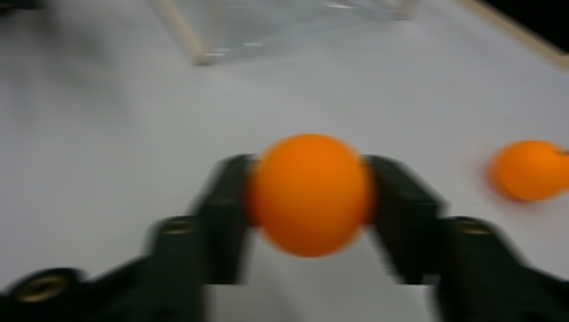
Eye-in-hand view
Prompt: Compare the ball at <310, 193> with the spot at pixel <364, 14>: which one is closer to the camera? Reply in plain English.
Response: Looking at the ball at <310, 193> and the spot at pixel <364, 14>, the camera sits closer to the ball at <310, 193>.

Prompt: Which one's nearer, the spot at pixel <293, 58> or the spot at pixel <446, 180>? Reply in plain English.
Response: Checking the spot at pixel <293, 58> against the spot at pixel <446, 180>, the one with less depth is the spot at pixel <446, 180>.

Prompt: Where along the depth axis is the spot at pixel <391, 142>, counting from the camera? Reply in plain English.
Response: From where the picture was taken, the spot at pixel <391, 142> is about 21.1 cm away.

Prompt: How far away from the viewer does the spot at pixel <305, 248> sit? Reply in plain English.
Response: The depth of the spot at pixel <305, 248> is 8.2 cm.

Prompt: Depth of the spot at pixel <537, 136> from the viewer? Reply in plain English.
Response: The depth at the spot at pixel <537, 136> is 23.8 cm.

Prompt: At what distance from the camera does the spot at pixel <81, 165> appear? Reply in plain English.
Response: The picture puts the spot at pixel <81, 165> at a depth of 16.5 cm.

